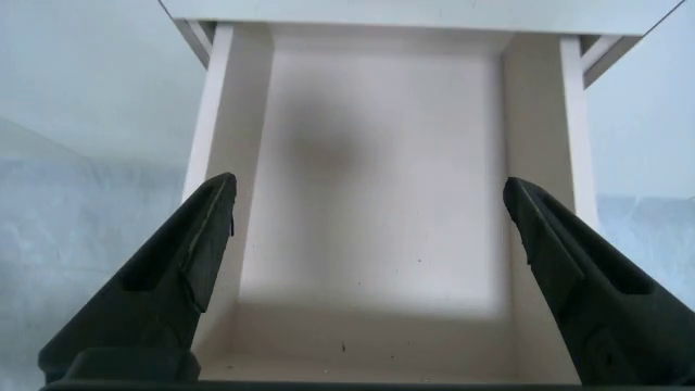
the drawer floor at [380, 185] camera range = 18.1 inches
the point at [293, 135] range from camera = 18.2 inches
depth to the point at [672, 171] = 22.9 inches
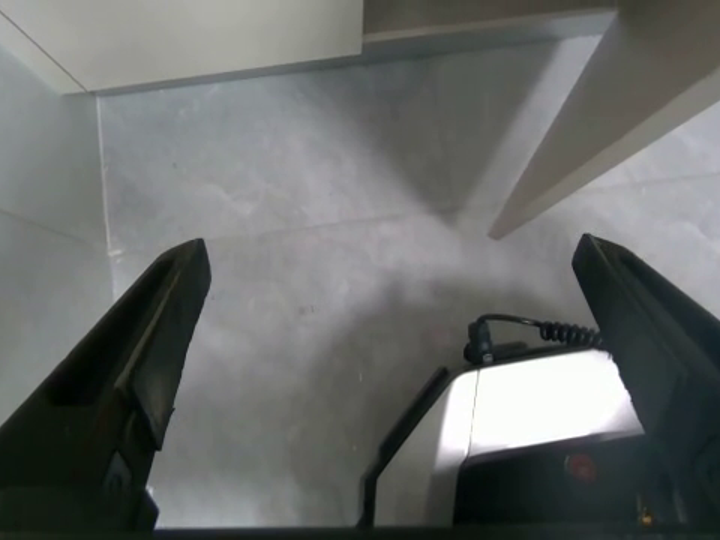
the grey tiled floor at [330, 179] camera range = 31.2 inches
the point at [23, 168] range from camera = 22.9 inches
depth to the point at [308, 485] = 28.4 inches
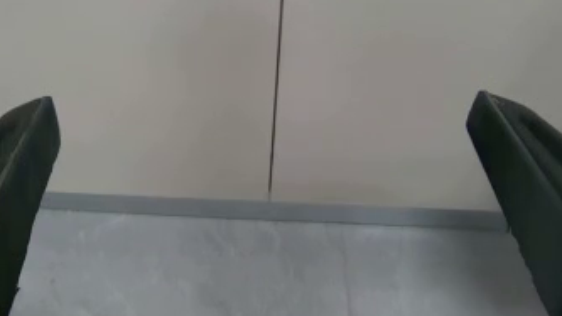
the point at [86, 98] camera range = 25.7 inches
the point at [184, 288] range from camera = 31.8 inches
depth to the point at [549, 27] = 23.7 inches
